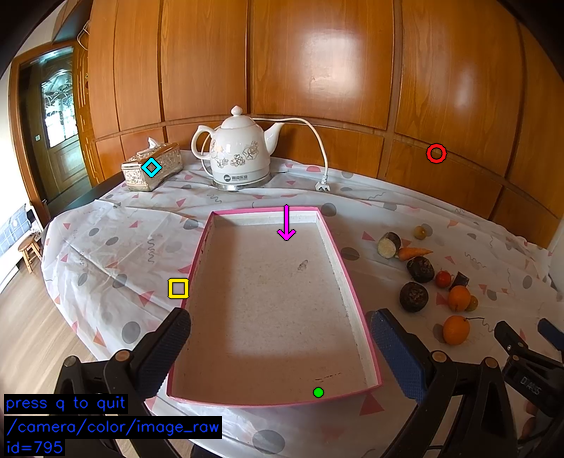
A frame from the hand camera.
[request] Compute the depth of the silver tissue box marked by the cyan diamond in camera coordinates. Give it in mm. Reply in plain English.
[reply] The depth is 473 mm.
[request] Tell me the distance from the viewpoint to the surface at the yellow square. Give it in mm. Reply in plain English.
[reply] The camera is 251 mm from the surface at the yellow square.
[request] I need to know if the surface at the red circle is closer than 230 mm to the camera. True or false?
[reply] false
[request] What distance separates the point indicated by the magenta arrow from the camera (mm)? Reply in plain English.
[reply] I'd say 328 mm.
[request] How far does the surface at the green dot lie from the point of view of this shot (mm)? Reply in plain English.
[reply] About 158 mm.
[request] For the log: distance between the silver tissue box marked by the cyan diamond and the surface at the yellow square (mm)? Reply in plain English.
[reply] Best guess: 402 mm.
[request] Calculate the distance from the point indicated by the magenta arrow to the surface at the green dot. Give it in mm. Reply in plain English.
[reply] Approximately 222 mm.
